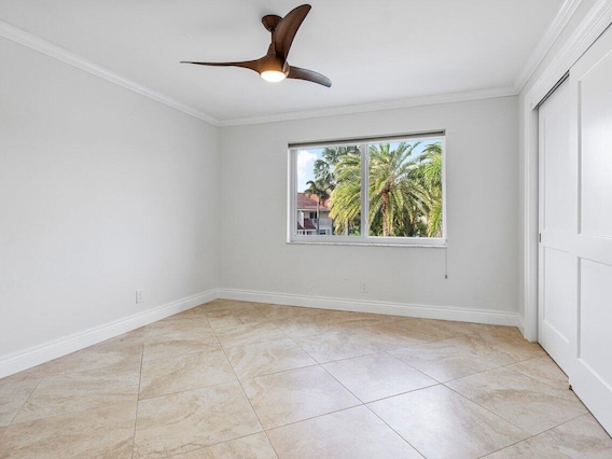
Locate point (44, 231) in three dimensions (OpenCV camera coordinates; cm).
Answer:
(-189, 1, 257)

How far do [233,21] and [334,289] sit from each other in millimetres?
2808

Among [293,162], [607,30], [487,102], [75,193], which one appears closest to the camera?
[607,30]

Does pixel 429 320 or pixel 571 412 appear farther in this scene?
pixel 429 320

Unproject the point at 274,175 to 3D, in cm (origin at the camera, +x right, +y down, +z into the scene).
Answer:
(-38, -67, 427)

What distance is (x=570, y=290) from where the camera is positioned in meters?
2.14

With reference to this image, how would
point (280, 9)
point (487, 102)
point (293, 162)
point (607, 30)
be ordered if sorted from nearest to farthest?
point (607, 30), point (280, 9), point (487, 102), point (293, 162)

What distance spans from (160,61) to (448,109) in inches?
107

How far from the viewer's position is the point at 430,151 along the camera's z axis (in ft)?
12.2

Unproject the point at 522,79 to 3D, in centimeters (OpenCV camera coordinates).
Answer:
(188, -131, 297)

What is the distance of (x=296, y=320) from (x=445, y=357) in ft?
4.95

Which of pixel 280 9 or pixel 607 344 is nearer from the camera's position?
pixel 607 344

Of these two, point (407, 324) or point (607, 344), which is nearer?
point (607, 344)

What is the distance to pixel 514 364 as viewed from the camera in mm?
2426

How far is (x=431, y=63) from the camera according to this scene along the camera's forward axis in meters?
2.80

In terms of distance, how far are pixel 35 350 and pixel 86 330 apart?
0.40 m

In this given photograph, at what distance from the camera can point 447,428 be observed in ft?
5.61

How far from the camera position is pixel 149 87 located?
3.39m

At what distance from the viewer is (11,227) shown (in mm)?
2376

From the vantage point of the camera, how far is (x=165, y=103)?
3.68m

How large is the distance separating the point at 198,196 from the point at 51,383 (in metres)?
2.40

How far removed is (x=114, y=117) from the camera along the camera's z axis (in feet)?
10.2

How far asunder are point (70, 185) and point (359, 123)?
9.19 ft
